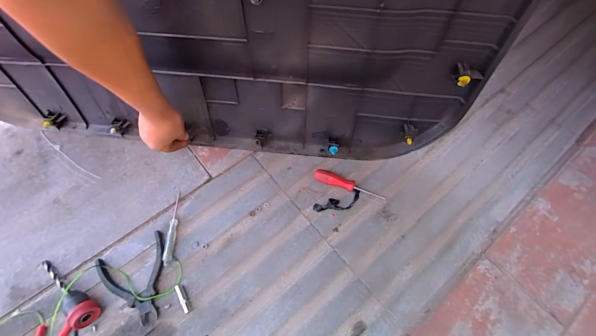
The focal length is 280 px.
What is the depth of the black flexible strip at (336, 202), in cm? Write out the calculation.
Edge pixels: (312, 209), (360, 192)
Actual span across the view ≈ 9.9 cm
Apparent span = sqrt((360 - 312)^2 + (209 - 192)^2) = 51 px
Depth = focal length * actual span / apparent span = 280 * 9.9 / 51 = 54.4 cm
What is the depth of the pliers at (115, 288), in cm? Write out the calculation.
Edge pixels: (155, 230), (155, 320)
Actual span across the view ≈ 15.6 cm
Apparent span = 320 - 230 = 90 px
Depth = focal length * actual span / apparent span = 280 * 15.6 / 90 = 48.5 cm
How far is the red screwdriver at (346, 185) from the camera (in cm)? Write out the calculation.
Edge pixels: (314, 174), (385, 198)
Actual span across the view ≈ 15.0 cm
Apparent span = sqrt((385 - 314)^2 + (198 - 174)^2) = 75 px
Depth = focal length * actual span / apparent span = 280 * 15.0 / 75 = 56.0 cm
